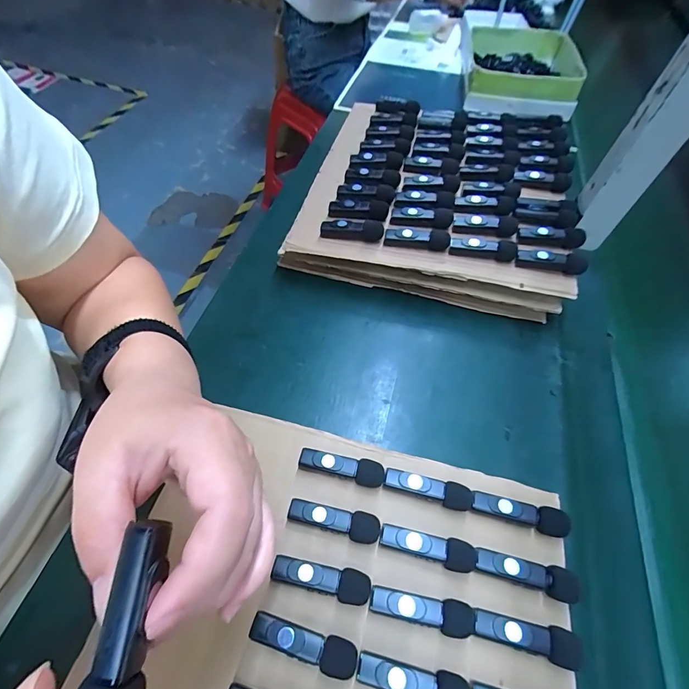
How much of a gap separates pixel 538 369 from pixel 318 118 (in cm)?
110.2

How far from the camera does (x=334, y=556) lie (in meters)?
0.263

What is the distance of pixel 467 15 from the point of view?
81.8cm

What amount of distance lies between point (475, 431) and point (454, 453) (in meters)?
0.030

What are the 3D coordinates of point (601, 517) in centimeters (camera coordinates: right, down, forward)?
(19.0, 12.8, 28.0)

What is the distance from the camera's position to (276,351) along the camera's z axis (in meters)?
0.365

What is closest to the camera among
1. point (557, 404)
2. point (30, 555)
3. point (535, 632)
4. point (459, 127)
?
point (535, 632)

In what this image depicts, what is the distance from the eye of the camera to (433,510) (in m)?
0.284

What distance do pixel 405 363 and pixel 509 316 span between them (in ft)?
0.422

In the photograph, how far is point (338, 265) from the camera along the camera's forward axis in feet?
1.312

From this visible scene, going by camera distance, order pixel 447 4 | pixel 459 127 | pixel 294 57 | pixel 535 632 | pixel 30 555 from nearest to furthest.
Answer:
pixel 535 632 < pixel 30 555 < pixel 459 127 < pixel 447 4 < pixel 294 57

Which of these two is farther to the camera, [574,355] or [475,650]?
[574,355]

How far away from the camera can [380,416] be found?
0.330 m

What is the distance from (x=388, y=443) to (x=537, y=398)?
146mm

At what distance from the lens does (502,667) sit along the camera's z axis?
22.8cm

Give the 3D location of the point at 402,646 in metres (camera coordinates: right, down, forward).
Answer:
(0.036, 0.190, 0.234)

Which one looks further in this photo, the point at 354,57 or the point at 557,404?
the point at 354,57

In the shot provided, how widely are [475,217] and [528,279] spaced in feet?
0.281

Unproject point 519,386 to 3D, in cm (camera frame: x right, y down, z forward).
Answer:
(16.2, 3.9, 35.2)

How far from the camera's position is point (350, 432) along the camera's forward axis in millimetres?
319

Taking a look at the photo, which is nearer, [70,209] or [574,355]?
[70,209]

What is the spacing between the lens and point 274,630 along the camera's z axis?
0.739 feet

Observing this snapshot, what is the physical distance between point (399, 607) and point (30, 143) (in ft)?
1.148
